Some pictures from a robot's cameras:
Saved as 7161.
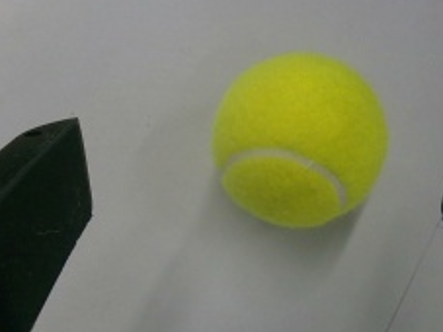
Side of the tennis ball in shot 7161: right.
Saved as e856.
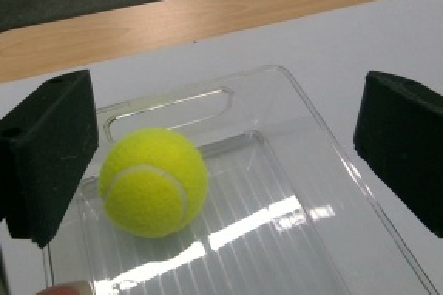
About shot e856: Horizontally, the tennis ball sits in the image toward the left.
